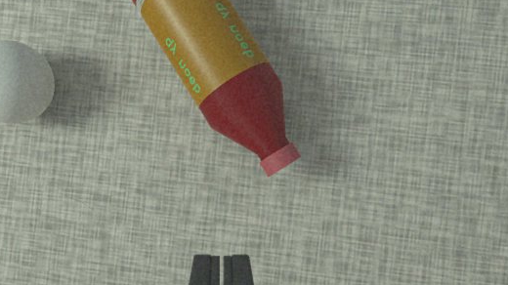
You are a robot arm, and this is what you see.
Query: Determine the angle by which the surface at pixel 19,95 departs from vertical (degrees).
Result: Approximately 41°
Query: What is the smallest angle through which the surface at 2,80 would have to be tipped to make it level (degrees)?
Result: Approximately 24°
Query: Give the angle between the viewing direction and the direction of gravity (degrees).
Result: Approximately 4°
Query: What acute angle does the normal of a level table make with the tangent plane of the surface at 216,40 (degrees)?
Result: Approximately 80°
